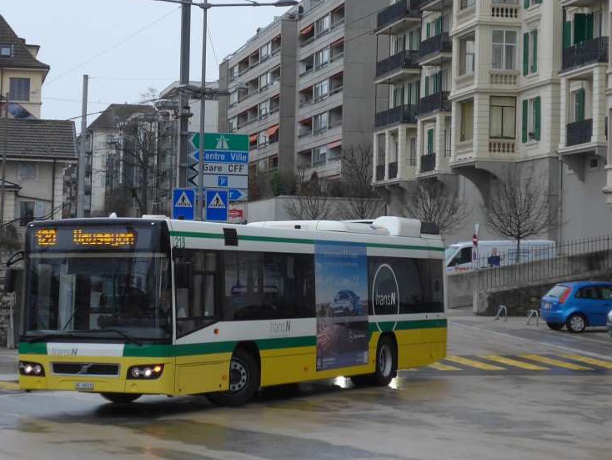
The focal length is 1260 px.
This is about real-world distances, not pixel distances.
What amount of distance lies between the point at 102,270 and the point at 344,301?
5614mm

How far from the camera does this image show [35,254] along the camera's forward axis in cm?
1760

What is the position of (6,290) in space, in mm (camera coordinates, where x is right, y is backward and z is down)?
(-4149, -17334, 834)

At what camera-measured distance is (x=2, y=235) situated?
51.6 metres

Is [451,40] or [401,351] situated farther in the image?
[451,40]

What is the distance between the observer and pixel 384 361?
903 inches

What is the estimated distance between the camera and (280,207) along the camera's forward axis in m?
76.5

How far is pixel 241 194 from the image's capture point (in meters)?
30.5

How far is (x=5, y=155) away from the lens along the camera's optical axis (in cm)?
6214

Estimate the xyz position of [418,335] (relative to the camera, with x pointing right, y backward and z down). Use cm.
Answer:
(211, -2396, 198)

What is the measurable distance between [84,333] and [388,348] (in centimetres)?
765

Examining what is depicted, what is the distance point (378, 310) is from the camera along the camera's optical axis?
22.5 meters

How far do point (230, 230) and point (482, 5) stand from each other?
139ft

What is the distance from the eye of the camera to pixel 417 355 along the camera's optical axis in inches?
943

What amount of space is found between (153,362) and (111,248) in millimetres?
1684

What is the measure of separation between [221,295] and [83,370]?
8.02ft

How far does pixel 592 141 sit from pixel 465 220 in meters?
12.5

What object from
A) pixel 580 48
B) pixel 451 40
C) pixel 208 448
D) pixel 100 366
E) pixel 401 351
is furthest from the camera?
pixel 451 40

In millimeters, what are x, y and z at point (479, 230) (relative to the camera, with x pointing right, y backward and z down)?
(8249, -60600, 31)

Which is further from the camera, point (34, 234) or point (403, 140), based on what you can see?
point (403, 140)

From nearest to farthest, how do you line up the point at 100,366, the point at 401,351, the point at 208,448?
1. the point at 208,448
2. the point at 100,366
3. the point at 401,351

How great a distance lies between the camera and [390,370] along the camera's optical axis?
2308cm
